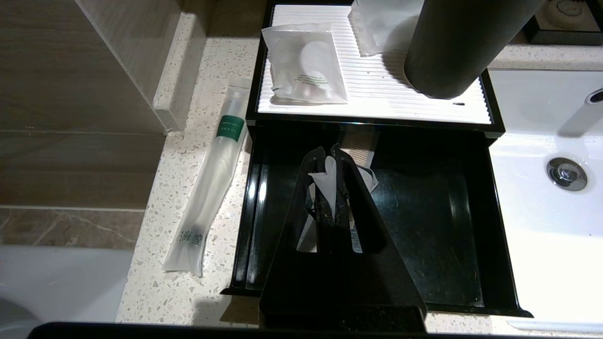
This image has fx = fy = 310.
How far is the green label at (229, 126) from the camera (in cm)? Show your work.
True size ≈ 2.4 cm
Edge pixels: (218, 124), (241, 130)
Size in the image = √((241 - 218)² + (130 - 124)²) = 24 px
Depth = focal length × true size / size in the image = 310 × 2.4 / 24 = 31.0 cm
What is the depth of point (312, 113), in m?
0.259
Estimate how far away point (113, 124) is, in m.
0.317
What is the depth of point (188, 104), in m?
0.344
